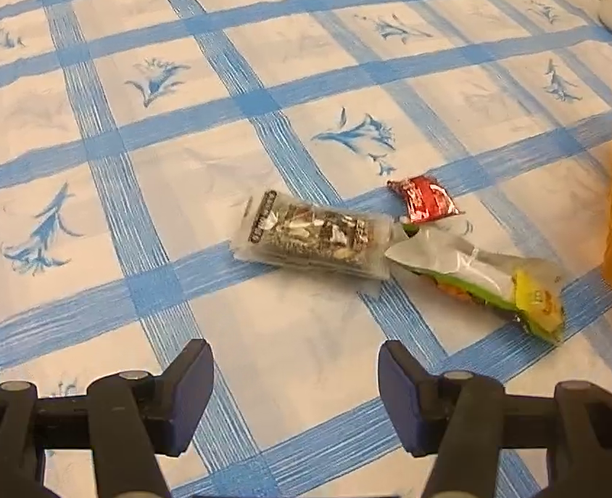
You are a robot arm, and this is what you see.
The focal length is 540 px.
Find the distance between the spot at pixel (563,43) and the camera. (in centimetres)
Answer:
Roughly 50.2 cm.
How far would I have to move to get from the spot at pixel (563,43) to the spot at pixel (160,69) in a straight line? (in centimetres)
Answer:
Roughly 41.3 cm.
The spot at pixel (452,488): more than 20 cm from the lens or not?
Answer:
No.
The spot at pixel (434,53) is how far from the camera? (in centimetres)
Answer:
Roughly 45.1 cm.
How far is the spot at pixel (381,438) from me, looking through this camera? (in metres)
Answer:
Roughly 0.252 m.
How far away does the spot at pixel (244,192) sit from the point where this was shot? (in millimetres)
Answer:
Roughly 331 mm.
